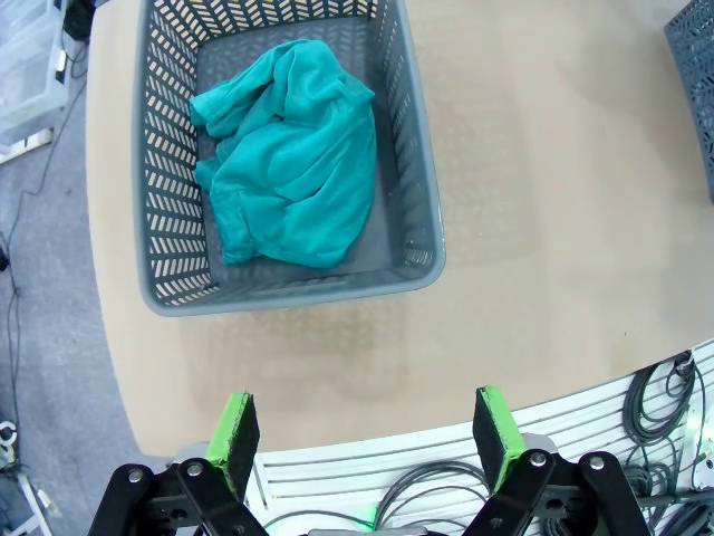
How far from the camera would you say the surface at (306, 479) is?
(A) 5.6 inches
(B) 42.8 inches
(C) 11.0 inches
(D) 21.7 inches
D
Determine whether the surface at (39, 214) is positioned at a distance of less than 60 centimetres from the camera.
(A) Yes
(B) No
B
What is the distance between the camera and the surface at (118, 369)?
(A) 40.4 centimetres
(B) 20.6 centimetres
A
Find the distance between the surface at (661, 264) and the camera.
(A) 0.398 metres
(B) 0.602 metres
A
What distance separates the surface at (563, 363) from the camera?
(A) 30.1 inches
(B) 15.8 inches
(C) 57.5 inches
B
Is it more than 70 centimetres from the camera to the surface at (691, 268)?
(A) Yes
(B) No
B
